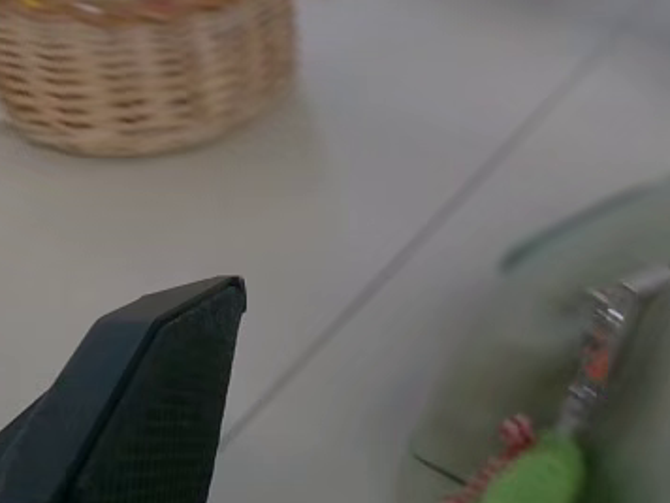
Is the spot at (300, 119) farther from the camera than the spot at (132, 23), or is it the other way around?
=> the spot at (300, 119)
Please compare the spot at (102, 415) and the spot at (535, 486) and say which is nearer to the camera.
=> the spot at (102, 415)
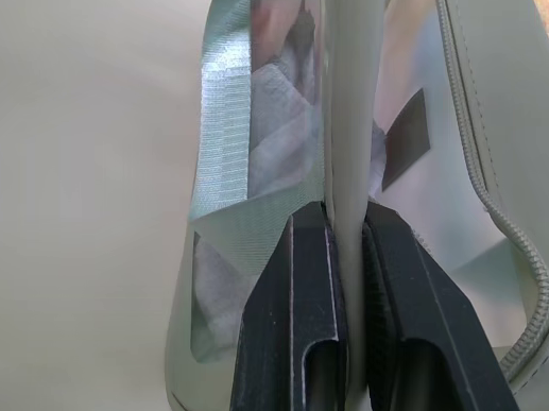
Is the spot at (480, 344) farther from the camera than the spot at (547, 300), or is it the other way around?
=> the spot at (547, 300)
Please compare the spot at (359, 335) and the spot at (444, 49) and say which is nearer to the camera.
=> the spot at (359, 335)
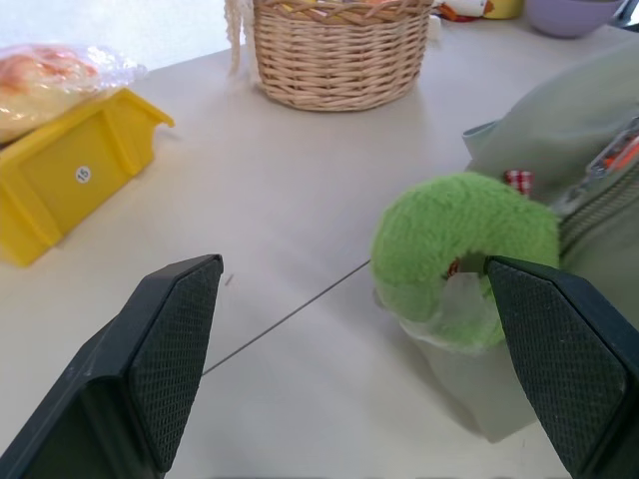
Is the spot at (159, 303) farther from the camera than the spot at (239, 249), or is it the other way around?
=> the spot at (239, 249)
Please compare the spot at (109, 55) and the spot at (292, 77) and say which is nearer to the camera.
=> the spot at (109, 55)
